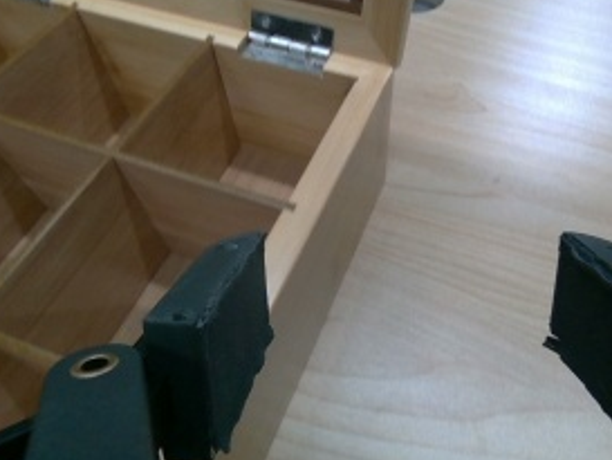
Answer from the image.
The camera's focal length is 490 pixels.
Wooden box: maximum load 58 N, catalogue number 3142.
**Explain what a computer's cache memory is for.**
Cache memory keeps frequently used data close to the processor so that it can be reached faster than from main memory.

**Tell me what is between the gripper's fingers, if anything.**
Nothing is being held

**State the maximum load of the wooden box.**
58 N

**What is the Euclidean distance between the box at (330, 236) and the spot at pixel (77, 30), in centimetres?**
15.8

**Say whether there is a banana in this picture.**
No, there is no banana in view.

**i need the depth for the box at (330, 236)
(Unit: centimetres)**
18.3

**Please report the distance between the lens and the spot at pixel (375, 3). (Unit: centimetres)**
19.0

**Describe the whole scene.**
An open wooden box divided into square compartments sits on a pale surface with a wood grain. The compartments in view look empty, and a metal hinge joins the lid to the box. Two dark gripper fingers reach in from the lower part of the picture, spread apart.

